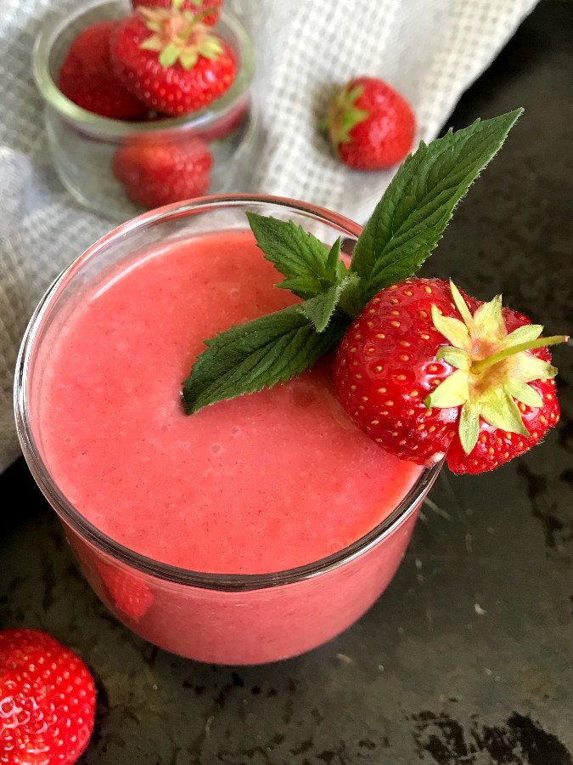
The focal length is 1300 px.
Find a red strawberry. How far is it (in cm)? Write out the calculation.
Location: (446, 376)
Opposite edges: (343, 342), (557, 415)
Size in pixels = sqrt((557 - 343)**2 + (415 - 342)**2) = 226 px
Actual size ~ 3.9 cm
Distance = focal length * actual size / size in pixels = 1300 * 3.9 / 226 = 22.4 cm
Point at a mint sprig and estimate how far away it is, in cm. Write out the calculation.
Location: (333, 280)
Opposite edges: (185, 410), (519, 109)
Size in pixels = sqrt((519 - 185)**2 + (410 - 109)**2) = 450 px
Actual size ~ 8.4 cm
Distance = focal length * actual size / size in pixels = 1300 * 8.4 / 450 = 24.3 cm
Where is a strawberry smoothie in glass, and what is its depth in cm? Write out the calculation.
Location: (219, 471)
Opposite edges: (107, 236), (300, 651)
Size in pixels = sqrt((300 - 107)**2 + (651 - 236)**2) = 458 px
Actual size ~ 8.8 cm
Distance = focal length * actual size / size in pixels = 1300 * 8.8 / 458 = 25.0 cm
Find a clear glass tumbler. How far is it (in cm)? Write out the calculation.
Location: (191, 592)
Opposite edges: (120, 229), (272, 660)
Size in pixels = sqrt((272 - 120)**2 + (660 - 229)**2) = 457 px
Actual size ~ 8.9 cm
Distance = focal length * actual size / size in pixels = 1300 * 8.9 / 457 = 25.3 cm
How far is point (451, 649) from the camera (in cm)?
28.2
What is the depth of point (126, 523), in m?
0.242
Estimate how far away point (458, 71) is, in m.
0.345
